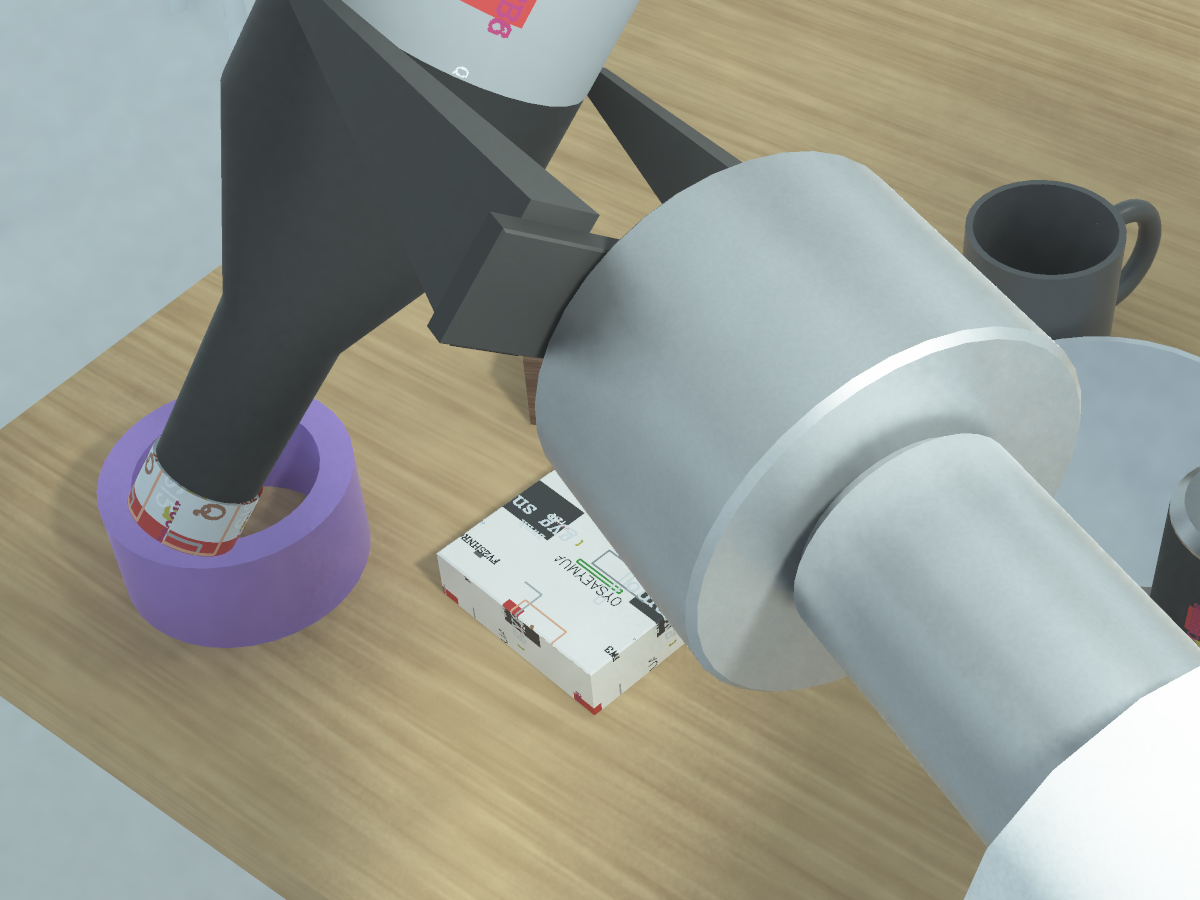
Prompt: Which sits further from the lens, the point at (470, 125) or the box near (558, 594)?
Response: the box near (558, 594)

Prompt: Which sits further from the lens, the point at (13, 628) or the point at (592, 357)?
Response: the point at (13, 628)

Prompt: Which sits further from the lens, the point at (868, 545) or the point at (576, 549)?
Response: the point at (576, 549)

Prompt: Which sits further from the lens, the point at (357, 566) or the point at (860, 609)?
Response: the point at (357, 566)

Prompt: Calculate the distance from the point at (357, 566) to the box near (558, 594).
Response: approx. 9.3 centimeters

